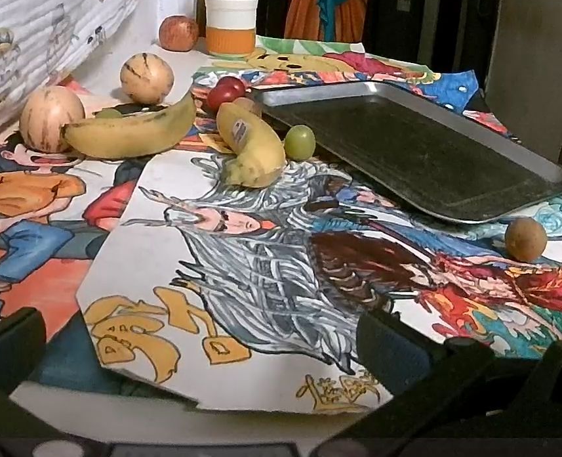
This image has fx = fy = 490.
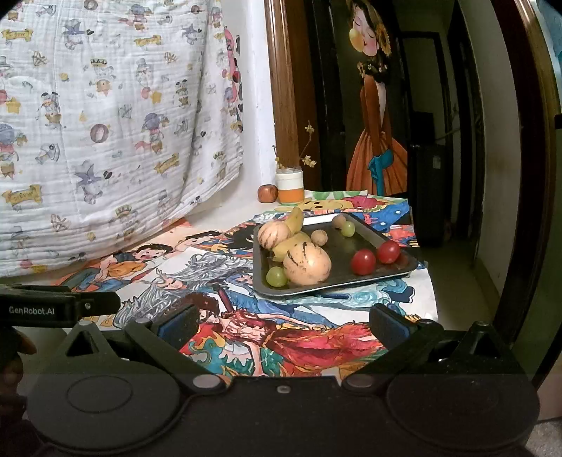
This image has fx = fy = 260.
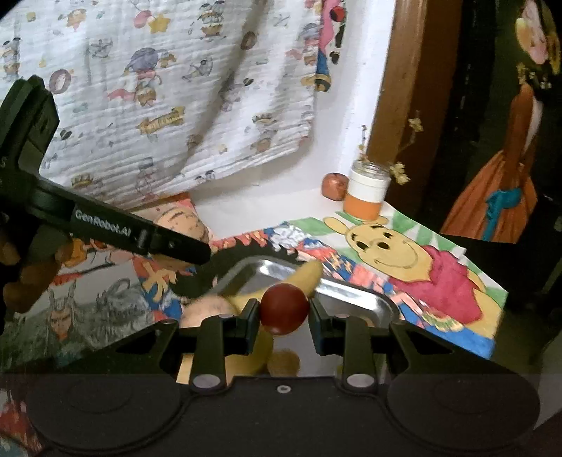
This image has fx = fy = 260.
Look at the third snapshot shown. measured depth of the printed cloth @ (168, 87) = 293 mm.
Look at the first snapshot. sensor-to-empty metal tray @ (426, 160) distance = 409 mm.
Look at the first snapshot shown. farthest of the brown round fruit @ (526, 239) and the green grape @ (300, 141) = The green grape.
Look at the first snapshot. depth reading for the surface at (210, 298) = 207 mm.
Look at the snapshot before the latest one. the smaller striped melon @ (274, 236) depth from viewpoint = 392 mm.
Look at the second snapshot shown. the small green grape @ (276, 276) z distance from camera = 305 mm.
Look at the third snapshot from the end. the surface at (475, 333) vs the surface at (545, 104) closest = The surface at (475, 333).
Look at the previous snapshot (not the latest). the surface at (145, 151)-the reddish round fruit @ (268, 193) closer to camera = The surface at (145, 151).
